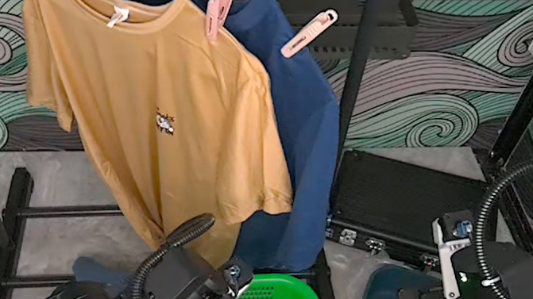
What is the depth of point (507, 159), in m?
1.259
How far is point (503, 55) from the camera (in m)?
1.099
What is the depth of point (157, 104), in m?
0.759
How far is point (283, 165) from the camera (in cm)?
70.3
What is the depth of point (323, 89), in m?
0.595
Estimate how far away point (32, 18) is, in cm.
82.6
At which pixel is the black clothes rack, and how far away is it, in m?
(1, 281), 0.988 m
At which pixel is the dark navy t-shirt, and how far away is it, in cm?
(256, 19), 64.0 cm
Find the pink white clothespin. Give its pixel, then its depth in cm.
(311, 31), 58.3 cm
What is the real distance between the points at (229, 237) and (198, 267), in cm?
35.2
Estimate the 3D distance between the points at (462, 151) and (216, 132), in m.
0.769
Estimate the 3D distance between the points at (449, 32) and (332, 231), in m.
0.422
